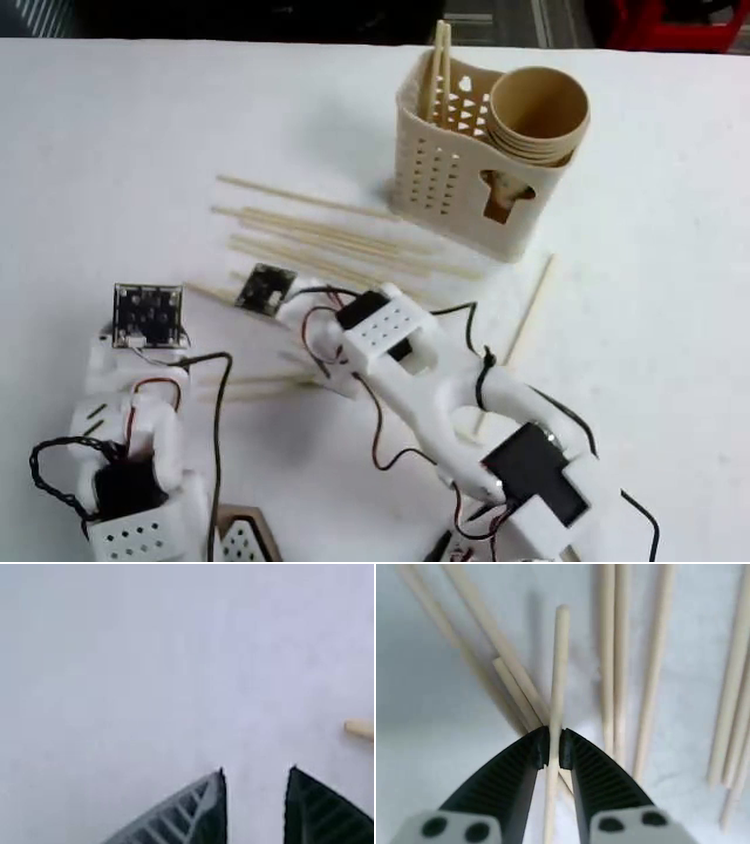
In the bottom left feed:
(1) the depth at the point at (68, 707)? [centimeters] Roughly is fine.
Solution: Depth: 28 centimeters.
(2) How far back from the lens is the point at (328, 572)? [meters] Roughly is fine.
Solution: That's 0.26 meters.
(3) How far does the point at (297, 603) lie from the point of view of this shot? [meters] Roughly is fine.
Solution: I'd say 0.26 meters.
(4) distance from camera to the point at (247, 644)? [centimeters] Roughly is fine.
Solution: Maybe 26 centimeters.
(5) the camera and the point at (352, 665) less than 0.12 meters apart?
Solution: no
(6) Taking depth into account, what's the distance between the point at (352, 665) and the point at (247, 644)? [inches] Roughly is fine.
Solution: Straight line: 2 inches.
